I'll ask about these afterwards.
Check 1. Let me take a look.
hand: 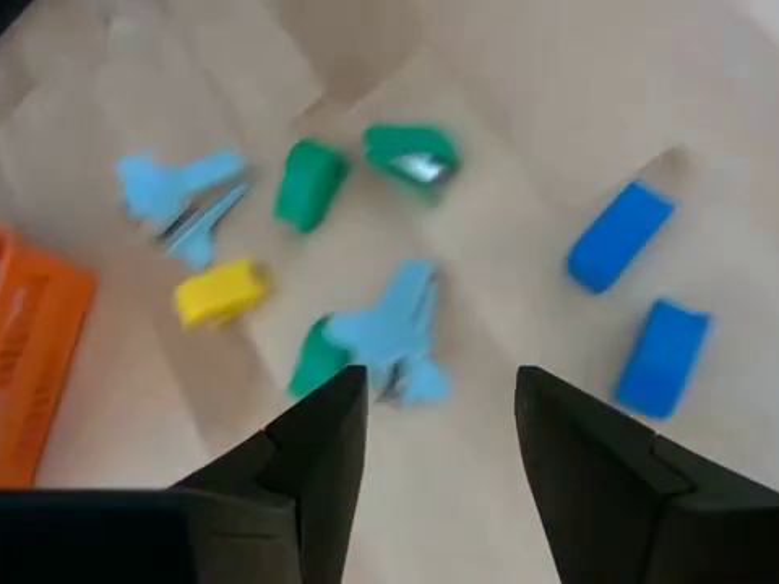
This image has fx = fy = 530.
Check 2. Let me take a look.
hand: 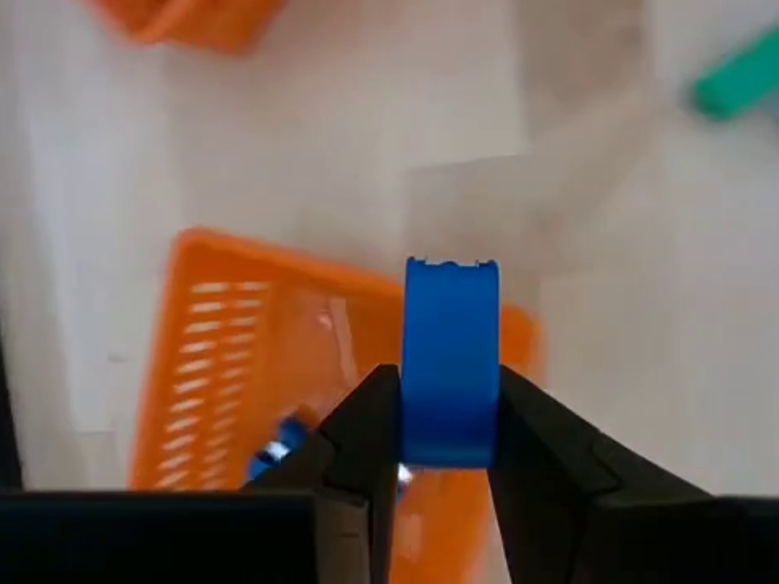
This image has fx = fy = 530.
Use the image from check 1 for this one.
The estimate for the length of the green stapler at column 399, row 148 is 37 millimeters.
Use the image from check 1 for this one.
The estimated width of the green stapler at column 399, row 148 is 25 millimeters.
